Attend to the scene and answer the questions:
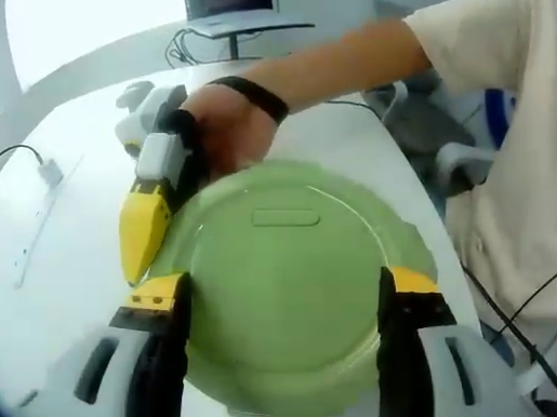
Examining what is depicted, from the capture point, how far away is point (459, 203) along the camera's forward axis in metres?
0.369

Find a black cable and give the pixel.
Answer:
[532, 296]

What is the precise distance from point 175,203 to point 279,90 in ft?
0.471

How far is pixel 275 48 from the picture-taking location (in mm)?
880

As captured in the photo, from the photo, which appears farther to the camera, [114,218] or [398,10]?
[398,10]

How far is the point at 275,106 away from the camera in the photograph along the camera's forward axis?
8.08 inches

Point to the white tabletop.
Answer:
(56, 264)

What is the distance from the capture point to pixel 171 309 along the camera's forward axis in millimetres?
84

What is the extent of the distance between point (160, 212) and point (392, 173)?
26.5 centimetres

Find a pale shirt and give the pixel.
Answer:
[531,156]

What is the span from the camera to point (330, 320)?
0.369 ft

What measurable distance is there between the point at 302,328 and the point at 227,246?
6.6 centimetres

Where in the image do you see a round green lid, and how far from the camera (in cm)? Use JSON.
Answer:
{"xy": [282, 284], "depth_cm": 12.5}

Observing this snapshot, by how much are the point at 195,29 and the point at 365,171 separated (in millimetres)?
653

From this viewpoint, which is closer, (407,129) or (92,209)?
(92,209)

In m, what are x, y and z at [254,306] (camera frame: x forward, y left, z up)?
(0.118, 0.013, -0.054)

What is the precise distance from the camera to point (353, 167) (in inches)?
10.83

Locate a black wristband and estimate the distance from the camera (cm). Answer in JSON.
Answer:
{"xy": [251, 97], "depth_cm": 19.3}

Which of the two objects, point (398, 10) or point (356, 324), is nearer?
point (356, 324)

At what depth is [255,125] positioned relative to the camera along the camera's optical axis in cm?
20.1

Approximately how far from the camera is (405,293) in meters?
0.090

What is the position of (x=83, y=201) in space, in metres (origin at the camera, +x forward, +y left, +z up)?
(0.247, 0.287, 0.002)
